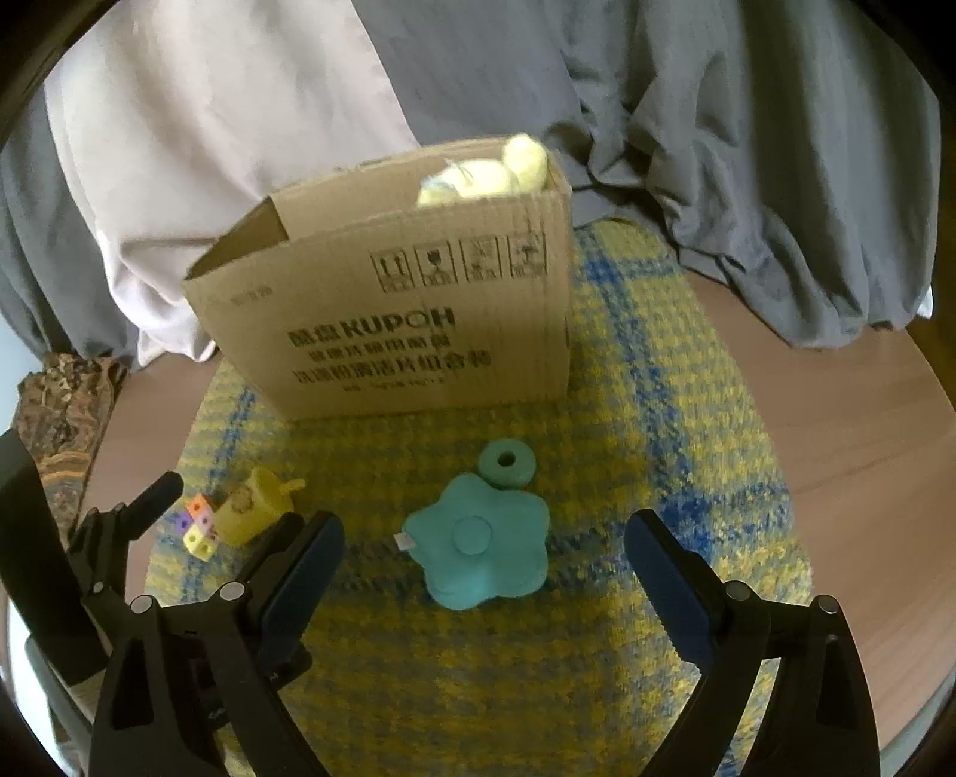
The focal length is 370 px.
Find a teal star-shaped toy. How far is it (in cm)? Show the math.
Position in the image: (479, 541)
Opposite edges: (409, 554), (549, 521)
Size in the image = √((549 − 409)² + (554 − 521)²) = 144 px
Real size ≈ 7.6 cm
Distance = focal length × real size ÷ size in the image = 370 × 7.6 ÷ 144 = 19.5 cm
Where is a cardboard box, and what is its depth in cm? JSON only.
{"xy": [346, 297], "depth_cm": 17.6}
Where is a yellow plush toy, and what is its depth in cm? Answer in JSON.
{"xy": [519, 171], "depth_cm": 16.7}
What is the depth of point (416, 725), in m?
0.141
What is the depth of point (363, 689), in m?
0.155
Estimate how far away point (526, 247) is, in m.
0.154
